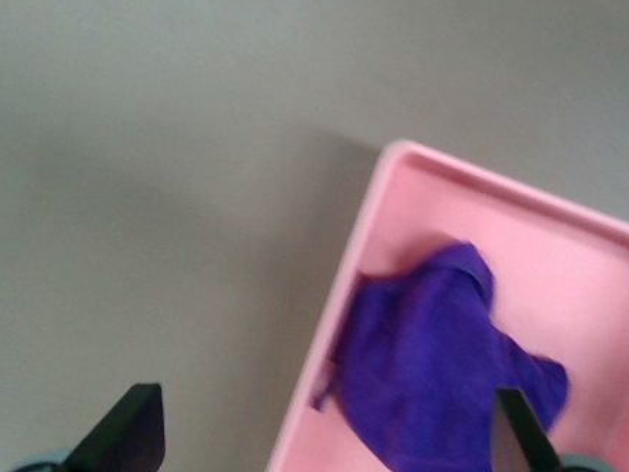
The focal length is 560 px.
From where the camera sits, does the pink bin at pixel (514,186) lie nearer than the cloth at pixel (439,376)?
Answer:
Yes
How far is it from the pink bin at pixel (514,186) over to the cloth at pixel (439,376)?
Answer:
About 15.9 cm, straight-line.
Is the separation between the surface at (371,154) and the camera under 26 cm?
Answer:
No
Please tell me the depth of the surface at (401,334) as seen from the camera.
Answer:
That's 39.0 cm.
